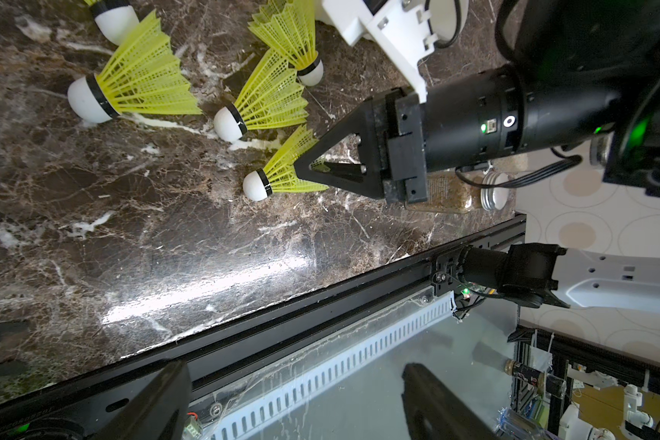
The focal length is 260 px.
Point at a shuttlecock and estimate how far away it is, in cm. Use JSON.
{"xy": [141, 83], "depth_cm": 16.9}
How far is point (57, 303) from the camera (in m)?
0.190
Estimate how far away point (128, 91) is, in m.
0.173
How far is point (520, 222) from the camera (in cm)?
63.6
